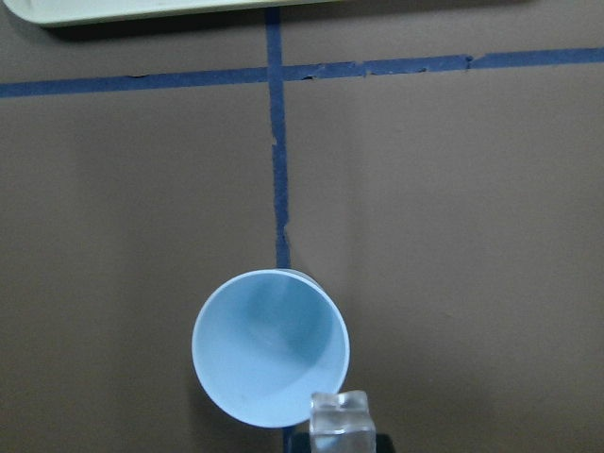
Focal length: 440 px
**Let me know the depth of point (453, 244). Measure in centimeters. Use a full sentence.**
The photo places point (453, 244) at a depth of 28.6 cm.

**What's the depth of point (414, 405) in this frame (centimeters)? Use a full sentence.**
Point (414, 405) lies at roughly 29.0 cm from the camera.

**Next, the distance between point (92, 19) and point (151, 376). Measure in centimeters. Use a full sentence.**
Point (151, 376) lies at a distance from point (92, 19) of about 24.2 cm.

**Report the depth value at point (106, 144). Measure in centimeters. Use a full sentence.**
Point (106, 144) has a depth from the camera of 29.8 cm.

